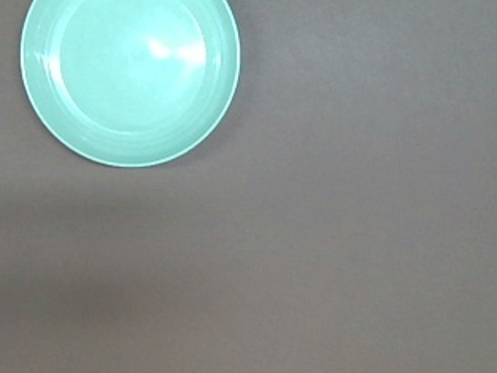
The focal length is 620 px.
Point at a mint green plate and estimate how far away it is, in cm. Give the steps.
Position in the image: (130, 32)
Edges: (21, 54), (238, 54)
Size in pixels = 238 − 21 = 217 px
True size ≈ 19.8 cm
Distance from the camera = focal length × true size ÷ size in pixels = 620 × 19.8 ÷ 217 = 56.6 cm
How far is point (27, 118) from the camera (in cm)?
58.6
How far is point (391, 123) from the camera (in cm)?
57.7
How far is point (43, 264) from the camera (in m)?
0.607
